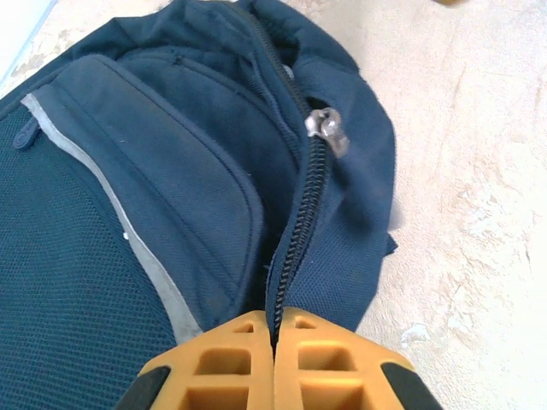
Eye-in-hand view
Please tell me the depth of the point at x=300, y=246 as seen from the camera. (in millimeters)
89mm.
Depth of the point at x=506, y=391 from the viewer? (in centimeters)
14.7cm.
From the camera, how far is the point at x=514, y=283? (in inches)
6.4in.
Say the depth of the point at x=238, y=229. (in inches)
4.7in.
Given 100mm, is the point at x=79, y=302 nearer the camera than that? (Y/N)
N.
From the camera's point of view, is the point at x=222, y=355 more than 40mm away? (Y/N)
Y.
